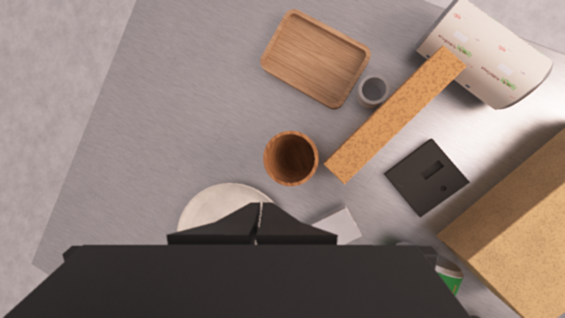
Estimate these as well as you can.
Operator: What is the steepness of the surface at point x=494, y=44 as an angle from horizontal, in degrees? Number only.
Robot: 0
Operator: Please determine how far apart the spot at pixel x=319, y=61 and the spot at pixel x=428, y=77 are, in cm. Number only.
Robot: 15
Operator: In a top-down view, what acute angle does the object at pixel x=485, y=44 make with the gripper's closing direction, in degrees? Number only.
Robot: 40
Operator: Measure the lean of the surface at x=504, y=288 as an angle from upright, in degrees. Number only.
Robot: 89
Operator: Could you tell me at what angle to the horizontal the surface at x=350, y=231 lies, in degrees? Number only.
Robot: 0
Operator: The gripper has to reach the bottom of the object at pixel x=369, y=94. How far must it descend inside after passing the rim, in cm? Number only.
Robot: 3
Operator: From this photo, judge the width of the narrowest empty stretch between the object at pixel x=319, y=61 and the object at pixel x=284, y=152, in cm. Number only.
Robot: 5
